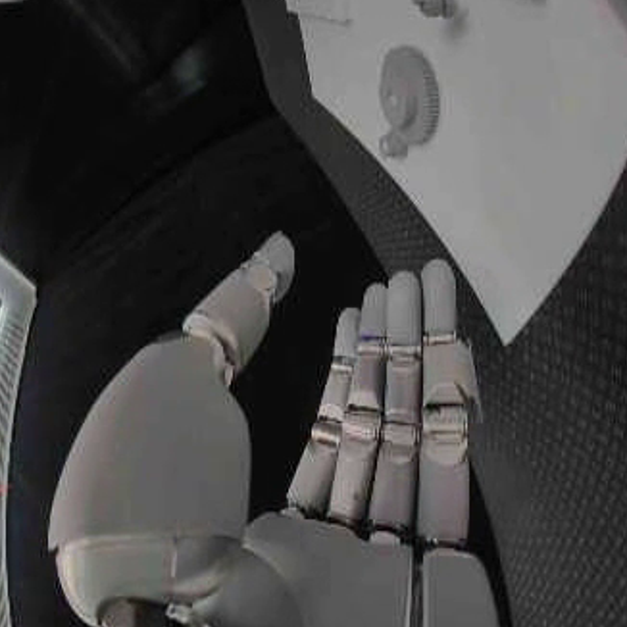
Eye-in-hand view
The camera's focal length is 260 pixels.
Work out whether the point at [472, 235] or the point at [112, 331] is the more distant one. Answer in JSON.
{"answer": "point at [112, 331]"}
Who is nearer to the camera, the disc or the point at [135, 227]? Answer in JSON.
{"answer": "disc"}
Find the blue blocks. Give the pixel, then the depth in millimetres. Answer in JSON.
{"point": null, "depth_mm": null}
